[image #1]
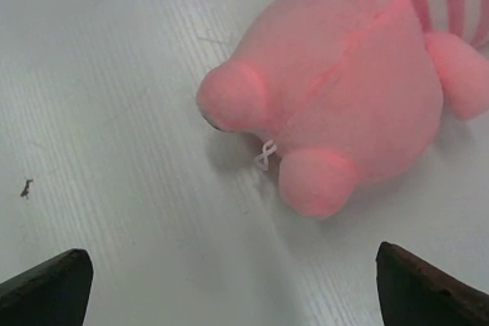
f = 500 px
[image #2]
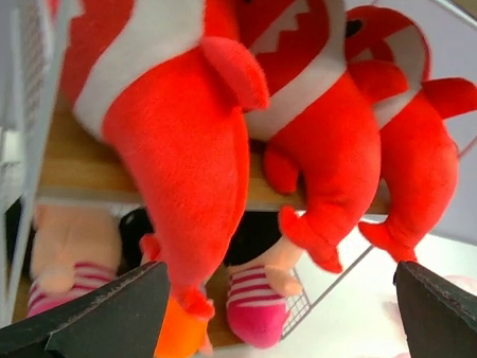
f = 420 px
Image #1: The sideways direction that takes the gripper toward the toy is right.
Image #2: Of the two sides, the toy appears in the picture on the right.
